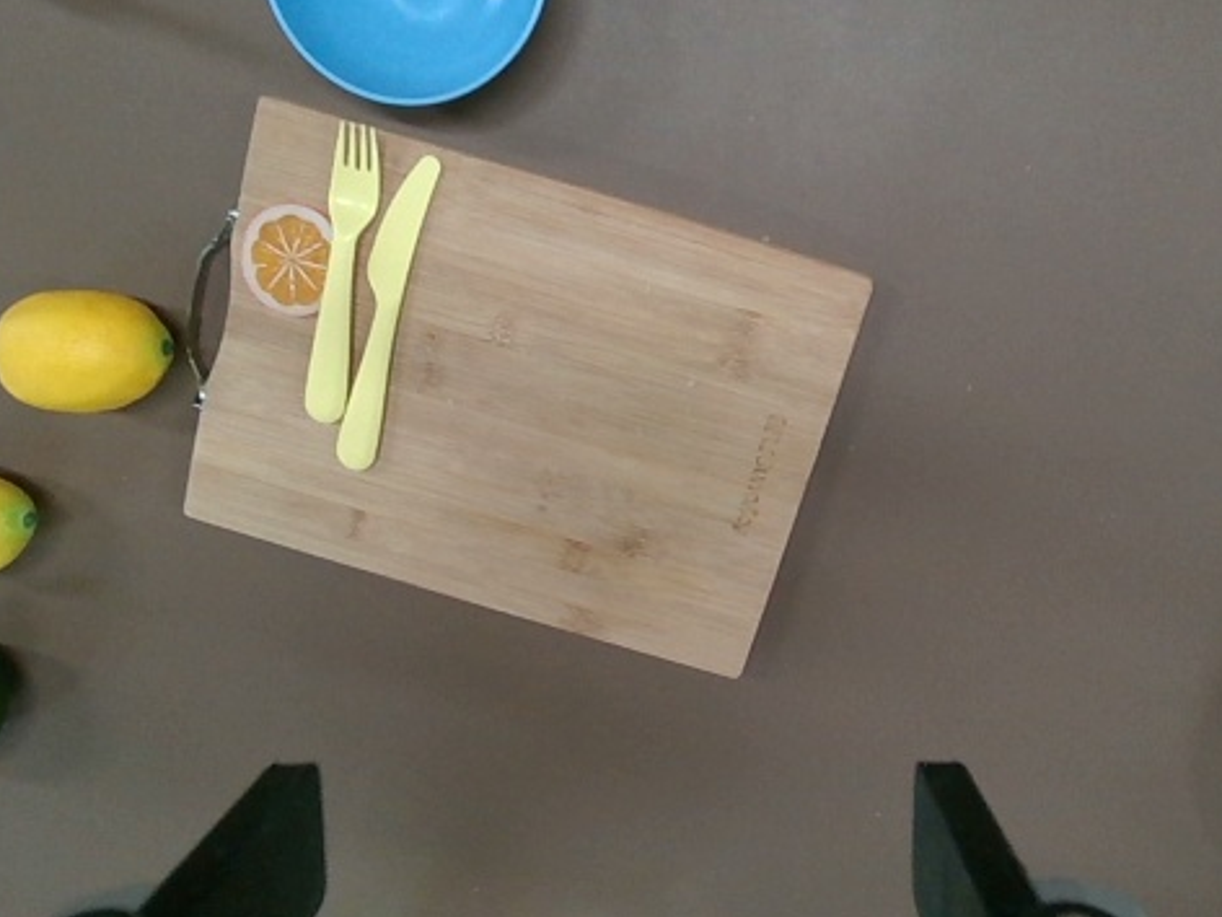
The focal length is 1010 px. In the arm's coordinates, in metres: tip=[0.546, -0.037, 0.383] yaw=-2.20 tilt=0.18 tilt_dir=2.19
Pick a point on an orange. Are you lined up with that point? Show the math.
Orange: pixel (288, 237)
Going straight down, the gripper lands at: (705, 336)
Error right in the image ~ -0.218 m
Error up in the image ~ 0.057 m
Image right, in the arm's axes = (cos(yaw), sin(yaw)) = (cos(-2.20), sin(-2.20)) = (-0.589, -0.808)
Image up, in the arm's axes = (-sin(yaw), cos(yaw)) = (0.808, -0.589)
Move = error right * image right + error up * image up = -0.218 * (-0.589, -0.808) + 0.057 * (0.808, -0.589) = (0.174, 0.143) m
Goal = tip + move = (0.546, -0.037) + (0.174, 0.143) = (0.720, 0.106) m
Length of the move = sqrt(0.174**2 + 0.143**2) = 0.225 m
Lined up (within 0.02 m)? 0.225 >= 0.02, so no
